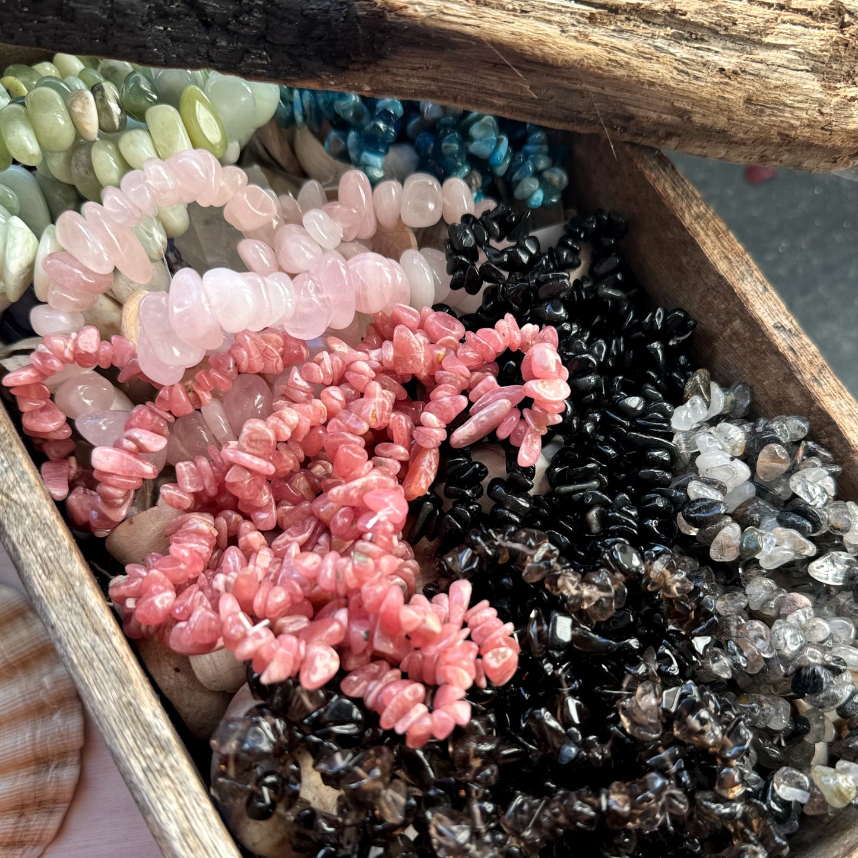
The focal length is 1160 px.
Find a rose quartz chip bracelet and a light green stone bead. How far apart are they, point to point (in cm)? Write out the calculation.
Rose quartz chip bracelet: at (260, 252), depth ≈ 19.5 cm
Light green stone bead: at (40, 257), depth ≈ 18.8 cm
Gap in the image plane ≈ 3.4 cm
Depth gap = 19.5 − 18.8 = 0.7 cm
Distance = √(gap in the image plane² + depth gap²) = √(3.4² + 0.7²) = 3.5 cm
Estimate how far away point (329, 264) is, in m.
0.191
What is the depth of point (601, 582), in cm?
17.3
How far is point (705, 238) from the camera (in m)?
0.214
